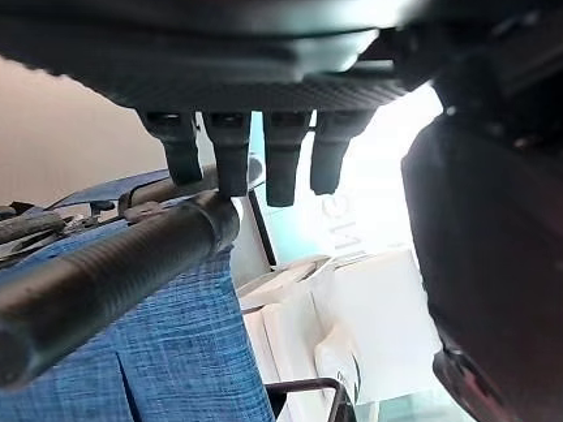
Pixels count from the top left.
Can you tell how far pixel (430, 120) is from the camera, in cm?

About 7.2 cm

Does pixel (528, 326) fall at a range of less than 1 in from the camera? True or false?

False

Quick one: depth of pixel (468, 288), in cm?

About 7.7 cm

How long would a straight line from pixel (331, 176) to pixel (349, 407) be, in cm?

About 60.9 cm

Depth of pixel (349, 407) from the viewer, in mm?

About 654 mm

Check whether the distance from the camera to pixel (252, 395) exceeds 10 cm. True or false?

True

